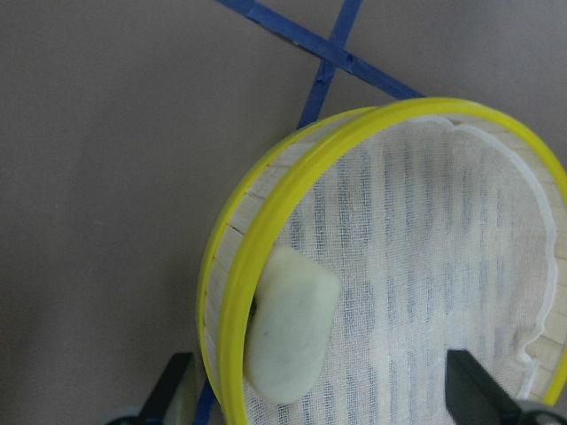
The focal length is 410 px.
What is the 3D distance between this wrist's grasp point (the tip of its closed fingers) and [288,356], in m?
0.031

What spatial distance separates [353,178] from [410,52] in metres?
0.097

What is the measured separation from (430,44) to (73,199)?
0.717 feet

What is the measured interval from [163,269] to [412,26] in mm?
200

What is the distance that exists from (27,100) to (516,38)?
0.965 feet

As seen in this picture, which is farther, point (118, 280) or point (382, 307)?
point (382, 307)

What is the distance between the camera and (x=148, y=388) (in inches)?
8.42

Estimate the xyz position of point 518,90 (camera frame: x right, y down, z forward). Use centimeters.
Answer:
(16.0, -8.4, 28.3)

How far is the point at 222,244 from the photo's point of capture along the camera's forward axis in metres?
0.194

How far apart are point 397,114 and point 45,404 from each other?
0.212m

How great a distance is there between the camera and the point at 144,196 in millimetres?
200

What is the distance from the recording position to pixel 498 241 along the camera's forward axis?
0.252 metres

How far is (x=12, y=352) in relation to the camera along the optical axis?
0.616ft

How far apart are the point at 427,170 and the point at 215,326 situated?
5.43 inches

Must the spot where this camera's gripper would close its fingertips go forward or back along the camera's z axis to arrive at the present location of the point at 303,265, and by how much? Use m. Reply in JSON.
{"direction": "forward", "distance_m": 0.031}

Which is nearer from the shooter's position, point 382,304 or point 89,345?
point 89,345

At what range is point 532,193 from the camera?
242 mm

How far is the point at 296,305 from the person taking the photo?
186mm

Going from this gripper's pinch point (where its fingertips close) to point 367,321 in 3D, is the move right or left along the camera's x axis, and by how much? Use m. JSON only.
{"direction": "right", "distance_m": 0.032}

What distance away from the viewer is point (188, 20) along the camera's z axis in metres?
0.197

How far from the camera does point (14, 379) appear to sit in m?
0.190

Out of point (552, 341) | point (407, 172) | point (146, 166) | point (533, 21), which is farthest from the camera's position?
point (533, 21)

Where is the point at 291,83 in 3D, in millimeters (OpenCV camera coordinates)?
(2, -69, 221)

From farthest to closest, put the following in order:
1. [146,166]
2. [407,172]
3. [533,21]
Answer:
[533,21]
[407,172]
[146,166]

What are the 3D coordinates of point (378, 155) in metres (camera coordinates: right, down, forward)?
(0.047, -0.029, 0.209)

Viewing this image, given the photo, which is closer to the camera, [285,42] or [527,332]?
[285,42]

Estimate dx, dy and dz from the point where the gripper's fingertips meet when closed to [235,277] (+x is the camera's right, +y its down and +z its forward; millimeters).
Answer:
(-32, -33, -1)
